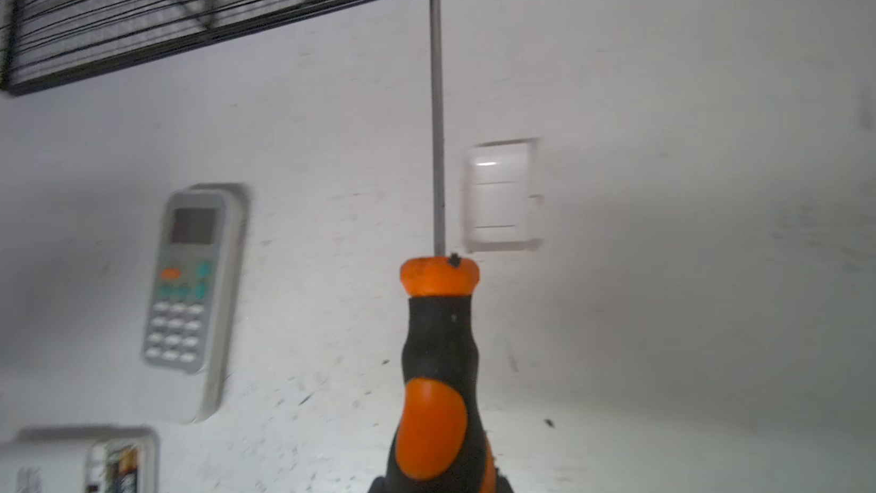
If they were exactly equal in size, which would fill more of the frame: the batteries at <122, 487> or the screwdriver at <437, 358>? the screwdriver
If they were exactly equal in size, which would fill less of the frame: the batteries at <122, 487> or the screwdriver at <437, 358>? the batteries
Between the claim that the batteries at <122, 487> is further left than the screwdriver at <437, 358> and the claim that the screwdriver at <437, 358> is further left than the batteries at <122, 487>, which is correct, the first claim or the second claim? the first claim
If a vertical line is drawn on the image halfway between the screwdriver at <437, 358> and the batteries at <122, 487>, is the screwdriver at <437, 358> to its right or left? right
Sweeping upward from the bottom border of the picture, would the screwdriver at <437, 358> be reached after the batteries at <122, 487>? yes
